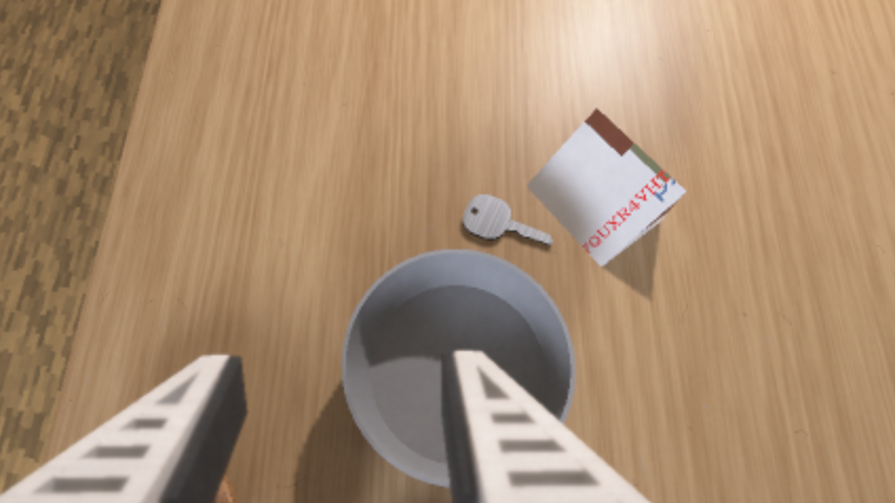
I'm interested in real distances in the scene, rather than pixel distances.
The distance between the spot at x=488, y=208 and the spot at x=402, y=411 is 113 mm.
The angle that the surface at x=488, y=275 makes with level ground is 80°.
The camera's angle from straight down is 19°.
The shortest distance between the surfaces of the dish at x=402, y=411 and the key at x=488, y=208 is 25 mm.
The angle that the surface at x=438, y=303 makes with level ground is 0°.
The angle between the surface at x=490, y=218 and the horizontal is 1°.
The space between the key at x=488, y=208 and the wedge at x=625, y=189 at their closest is 10 mm.
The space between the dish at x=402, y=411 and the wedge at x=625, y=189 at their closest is 47 mm.
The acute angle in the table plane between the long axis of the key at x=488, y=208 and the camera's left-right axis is 24°.
